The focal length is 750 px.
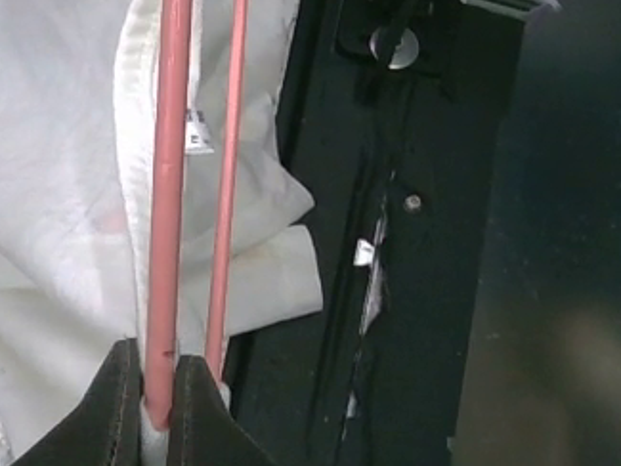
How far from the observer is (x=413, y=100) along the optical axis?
1.549 feet

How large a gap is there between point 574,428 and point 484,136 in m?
0.180

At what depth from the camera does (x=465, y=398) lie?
17.20 inches

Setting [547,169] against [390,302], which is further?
[547,169]

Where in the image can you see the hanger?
(171,92)

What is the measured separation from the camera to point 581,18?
514 millimetres

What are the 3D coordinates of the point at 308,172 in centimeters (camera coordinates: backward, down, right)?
(-45.0, -3.5, -0.2)

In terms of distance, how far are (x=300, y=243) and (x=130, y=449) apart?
0.319 m

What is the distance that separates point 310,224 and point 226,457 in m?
0.356

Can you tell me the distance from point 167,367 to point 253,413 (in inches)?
11.89

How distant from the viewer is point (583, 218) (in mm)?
480

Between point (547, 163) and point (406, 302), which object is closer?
point (406, 302)

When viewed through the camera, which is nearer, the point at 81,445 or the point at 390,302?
the point at 81,445

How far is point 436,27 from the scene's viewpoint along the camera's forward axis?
0.483 meters

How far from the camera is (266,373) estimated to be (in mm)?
415

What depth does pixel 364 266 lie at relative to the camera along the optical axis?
443 mm

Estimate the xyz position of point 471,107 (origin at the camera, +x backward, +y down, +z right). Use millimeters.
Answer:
(-480, -76, 96)

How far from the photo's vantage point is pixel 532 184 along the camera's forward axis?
47.8 centimetres
